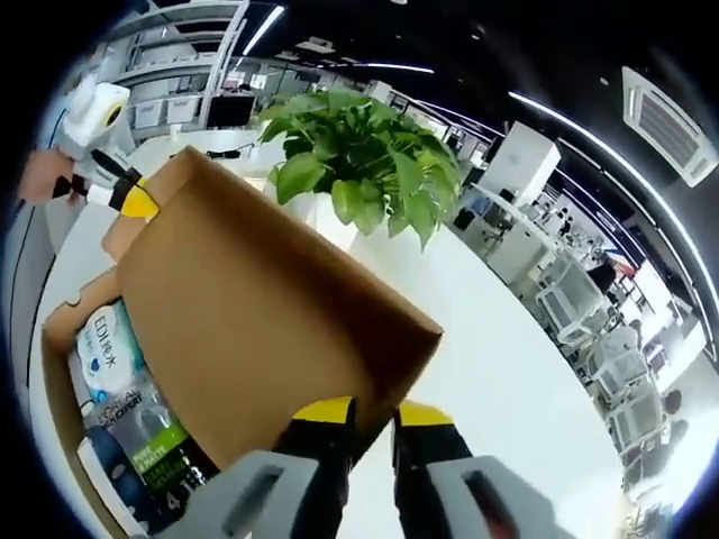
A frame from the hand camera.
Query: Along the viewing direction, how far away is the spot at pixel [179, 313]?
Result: Around 5.0 in.
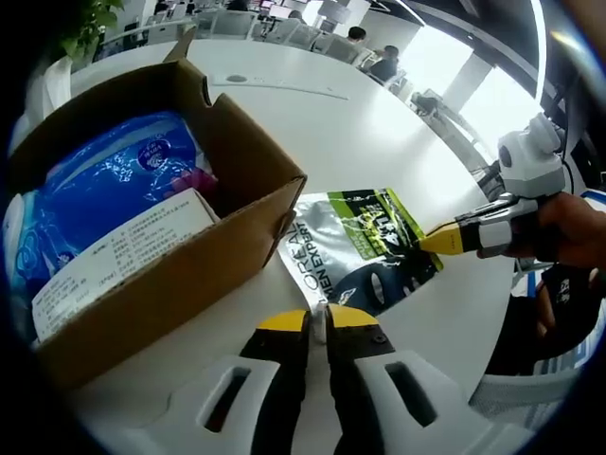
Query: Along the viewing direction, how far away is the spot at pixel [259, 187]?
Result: Around 3.1 in.
